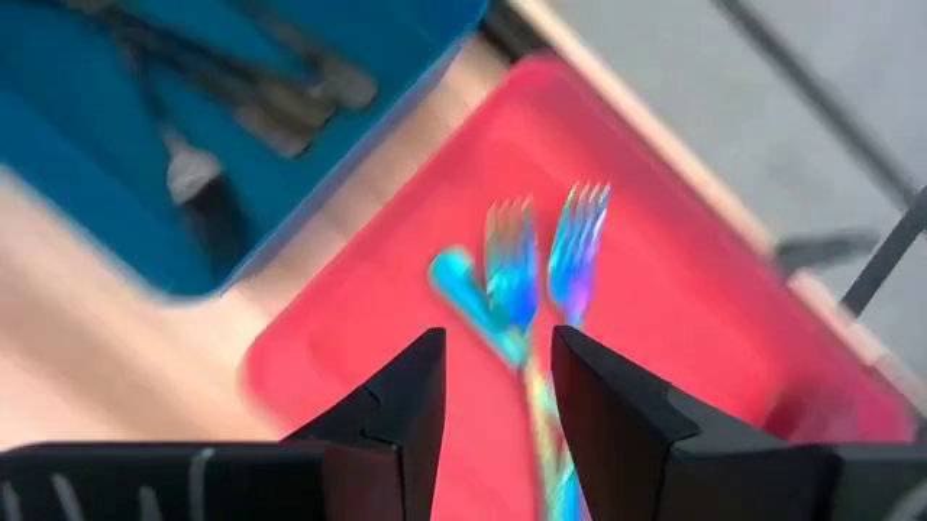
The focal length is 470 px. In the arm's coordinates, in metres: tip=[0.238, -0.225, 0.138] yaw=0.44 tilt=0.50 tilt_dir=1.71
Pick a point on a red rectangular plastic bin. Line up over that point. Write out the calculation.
Red rectangular plastic bin: at (697, 311)
Spot straight below the gripper: (437, 328)
Gap right in the image ≈ 0.151 m
Gap up in the image ≈ 0.009 m
Image right, in the arm's axes = (cos(yaw), sin(yaw)) = (cos(0.44), sin(0.44)) = (0.905, 0.426)
Image up, in the arm's axes = (-sin(yaw), cos(yaw)) = (-0.426, 0.905)
Move = gap right * image right + gap up * image up = 0.151 * (0.905, 0.426) + 0.009 * (-0.426, 0.905) = (0.133, 0.072) m
New position = tip + move = (0.238, -0.225) + (0.133, 0.072) = (0.371, -0.153) m
Length of the move = sqrt(0.133^2 + 0.072^2) = 0.151 m
Lined up to begin with (within 0.02 m)? 0.151 >= 0.02, so no
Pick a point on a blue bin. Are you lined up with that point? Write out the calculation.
Blue bin: at (81, 146)
Spot straight below the gripper: (437, 328)
Gap right in the image ≈ -0.174 m
Gap up in the image ≈ 0.085 m
Image right, in the arm's axes = (cos(yaw), sin(yaw)) = (cos(0.44), sin(0.44)) = (0.905, 0.426)
Image up, in the arm's axes = (-sin(yaw), cos(yaw)) = (-0.426, 0.905)
Move = gap right * image right + gap up * image up = -0.174 * (0.905, 0.426) + 0.085 * (-0.426, 0.905) = (-0.194, 0.003) m
New position = tip + move = (0.238, -0.225) + (-0.194, 0.003) = (0.044, -0.222) m
Length of the move = sqrt((-0.194)^2 + 0.003^2) = 0.194 m
Lined up (within 0.02 m)? 0.194 >= 0.02, so no
